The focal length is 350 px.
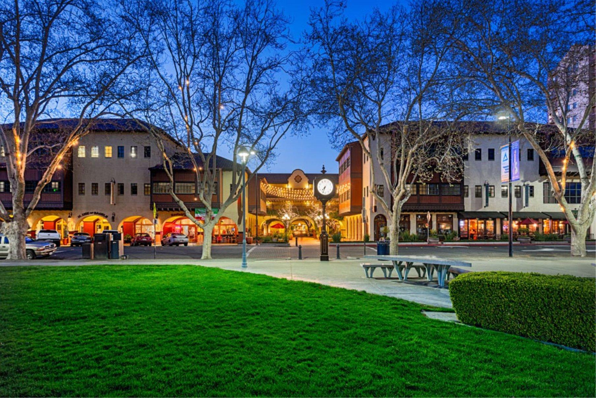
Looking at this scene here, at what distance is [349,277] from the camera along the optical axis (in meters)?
13.2

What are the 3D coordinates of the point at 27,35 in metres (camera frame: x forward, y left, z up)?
(19.25, 15.06, 9.05)

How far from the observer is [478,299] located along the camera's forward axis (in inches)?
253

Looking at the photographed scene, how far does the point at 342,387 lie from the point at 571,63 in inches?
772

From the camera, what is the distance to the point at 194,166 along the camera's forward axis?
20812mm

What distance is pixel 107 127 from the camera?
42.2 m

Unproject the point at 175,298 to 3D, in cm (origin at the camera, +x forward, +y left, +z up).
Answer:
(866, 306, -247)

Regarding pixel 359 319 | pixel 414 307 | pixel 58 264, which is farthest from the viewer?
pixel 58 264

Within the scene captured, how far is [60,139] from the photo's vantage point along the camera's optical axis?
79.3 ft

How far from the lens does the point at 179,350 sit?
518 cm

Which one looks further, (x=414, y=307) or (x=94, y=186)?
(x=94, y=186)

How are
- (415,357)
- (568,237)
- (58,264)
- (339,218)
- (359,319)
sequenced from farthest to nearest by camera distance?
(339,218)
(568,237)
(58,264)
(359,319)
(415,357)

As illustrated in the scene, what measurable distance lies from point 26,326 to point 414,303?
319 inches

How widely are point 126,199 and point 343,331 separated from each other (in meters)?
42.9

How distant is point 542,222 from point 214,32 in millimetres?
43736

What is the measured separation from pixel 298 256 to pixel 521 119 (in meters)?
15.7

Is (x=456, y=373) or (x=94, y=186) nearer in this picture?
(x=456, y=373)

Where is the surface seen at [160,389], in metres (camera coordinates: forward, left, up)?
(4.02, 1.60, -2.21)

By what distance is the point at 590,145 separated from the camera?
117 feet

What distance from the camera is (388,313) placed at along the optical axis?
723 cm

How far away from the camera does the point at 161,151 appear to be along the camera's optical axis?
2056 cm

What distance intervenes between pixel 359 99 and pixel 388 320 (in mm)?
15654

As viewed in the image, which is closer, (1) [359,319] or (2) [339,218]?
(1) [359,319]
